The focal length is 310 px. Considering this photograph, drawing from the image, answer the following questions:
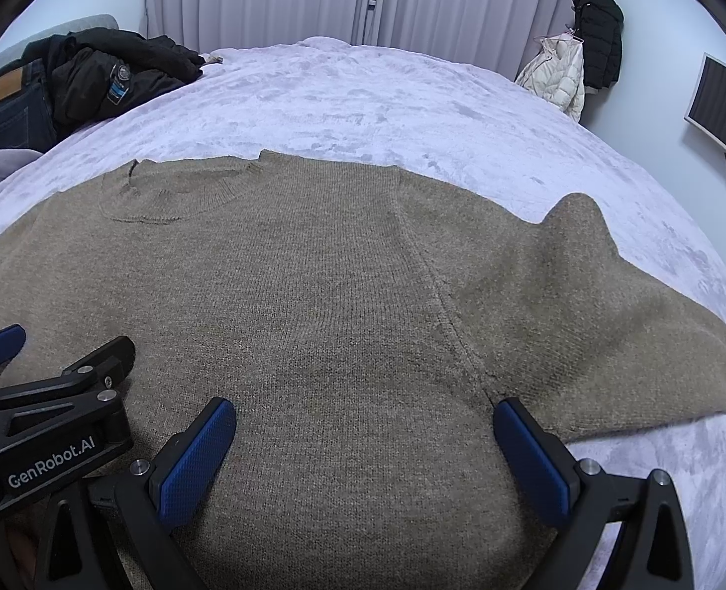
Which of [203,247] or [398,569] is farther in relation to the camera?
[203,247]

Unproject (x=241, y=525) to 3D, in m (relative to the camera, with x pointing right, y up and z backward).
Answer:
(-0.037, -0.068, -0.067)

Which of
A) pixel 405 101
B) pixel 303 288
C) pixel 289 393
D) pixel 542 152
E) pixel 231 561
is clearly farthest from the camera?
pixel 405 101

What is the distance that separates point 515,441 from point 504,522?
29 millimetres

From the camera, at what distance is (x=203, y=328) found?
0.386ft

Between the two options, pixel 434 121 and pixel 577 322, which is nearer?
pixel 577 322

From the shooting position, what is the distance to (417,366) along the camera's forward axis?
0.357ft

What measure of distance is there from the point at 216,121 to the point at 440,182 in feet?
0.873

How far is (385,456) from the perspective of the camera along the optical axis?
0.086 metres

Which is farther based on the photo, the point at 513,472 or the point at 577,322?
the point at 577,322

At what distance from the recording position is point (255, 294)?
0.425 ft

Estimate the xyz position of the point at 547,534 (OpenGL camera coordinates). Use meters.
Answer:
(0.064, -0.080, -0.066)

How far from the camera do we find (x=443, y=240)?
0.158 m

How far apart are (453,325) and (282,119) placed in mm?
295

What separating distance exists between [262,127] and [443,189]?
20.5 centimetres

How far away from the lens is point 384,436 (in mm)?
91

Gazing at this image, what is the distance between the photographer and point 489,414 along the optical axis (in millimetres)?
100

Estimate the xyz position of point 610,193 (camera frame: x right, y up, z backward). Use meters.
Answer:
(0.315, 0.136, -0.280)

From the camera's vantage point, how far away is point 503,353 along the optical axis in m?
0.112

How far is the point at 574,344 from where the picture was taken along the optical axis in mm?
105

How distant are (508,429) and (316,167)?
194 millimetres

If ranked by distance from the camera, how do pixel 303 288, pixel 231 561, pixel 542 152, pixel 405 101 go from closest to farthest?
pixel 231 561 → pixel 303 288 → pixel 542 152 → pixel 405 101

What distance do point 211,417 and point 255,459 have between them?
0.065ft
